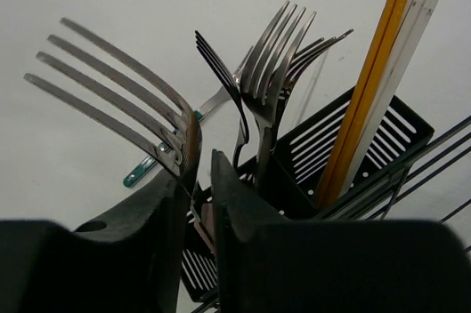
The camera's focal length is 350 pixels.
* **the silver fork near [260, 87] forward offset from the fingertips along the tool axis:** 3.2 centimeters
* **the silver fork near [260, 87] lateral displacement relative to the gripper:** 2.8 centimeters right
* **L/R of the small black slotted holder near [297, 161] w.r.t. gripper:** Right
* **the small black slotted holder z-depth:** 24.6 centimeters
